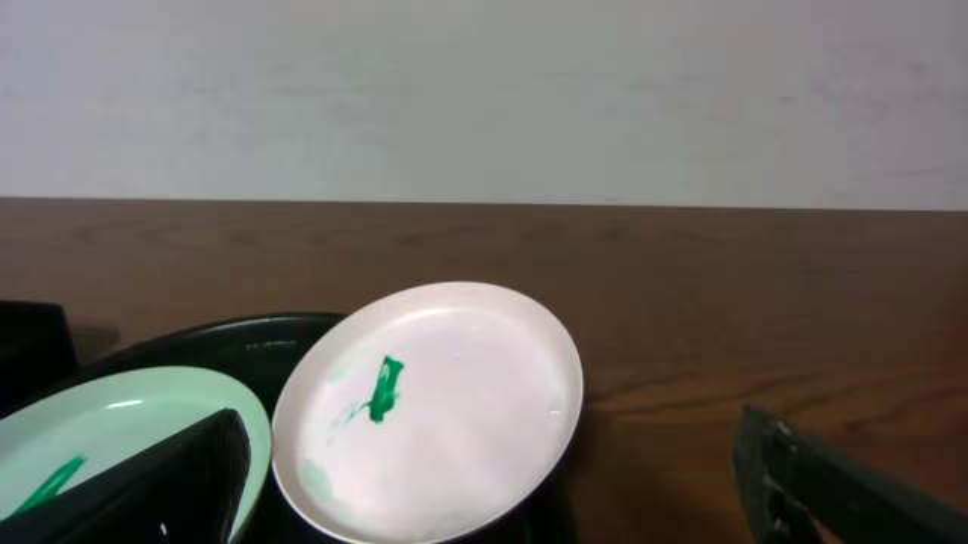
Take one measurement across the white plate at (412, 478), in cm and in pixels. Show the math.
Actual size ≈ 17.4 cm
Edge pixels: (276, 413), (578, 413)
Apparent size = 578 - 276 = 302 px
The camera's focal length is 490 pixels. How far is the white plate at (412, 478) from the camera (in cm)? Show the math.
Distance from the camera = focal length × actual size / apparent size = 490 × 17.4 / 302 = 28.2 cm
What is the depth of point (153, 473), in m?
0.070
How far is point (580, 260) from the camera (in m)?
0.477
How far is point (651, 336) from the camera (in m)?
0.377
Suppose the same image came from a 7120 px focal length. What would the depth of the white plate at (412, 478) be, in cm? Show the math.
Distance from the camera = focal length × actual size / apparent size = 7120 × 17.4 / 302 = 410.2 cm
